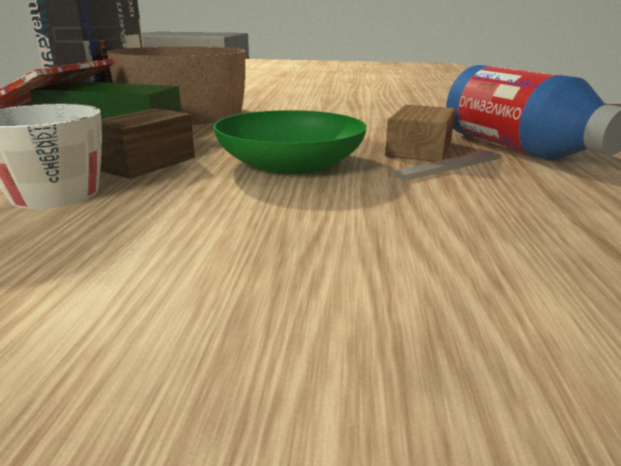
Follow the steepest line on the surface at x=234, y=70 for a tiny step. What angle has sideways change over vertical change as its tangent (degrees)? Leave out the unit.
2
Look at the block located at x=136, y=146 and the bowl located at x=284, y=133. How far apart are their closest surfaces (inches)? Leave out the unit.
0.7
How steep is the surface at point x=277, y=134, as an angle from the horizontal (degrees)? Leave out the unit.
41
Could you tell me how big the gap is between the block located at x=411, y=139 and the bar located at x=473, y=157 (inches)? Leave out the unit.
0.2
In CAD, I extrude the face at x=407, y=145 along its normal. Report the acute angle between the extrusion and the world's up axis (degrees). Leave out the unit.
90
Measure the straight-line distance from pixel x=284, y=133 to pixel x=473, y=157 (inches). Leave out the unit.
5.6
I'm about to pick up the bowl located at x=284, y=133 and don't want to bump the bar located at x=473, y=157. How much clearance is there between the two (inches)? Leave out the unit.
1.1
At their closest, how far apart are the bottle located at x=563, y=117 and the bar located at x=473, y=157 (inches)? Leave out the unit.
0.6
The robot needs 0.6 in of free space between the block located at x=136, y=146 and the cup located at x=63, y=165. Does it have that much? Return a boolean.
False
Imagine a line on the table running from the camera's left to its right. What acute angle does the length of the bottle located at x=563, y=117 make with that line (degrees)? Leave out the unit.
64
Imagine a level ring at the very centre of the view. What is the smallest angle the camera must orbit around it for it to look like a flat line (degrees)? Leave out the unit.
25
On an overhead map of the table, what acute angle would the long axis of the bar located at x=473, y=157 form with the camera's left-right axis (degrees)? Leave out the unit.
34
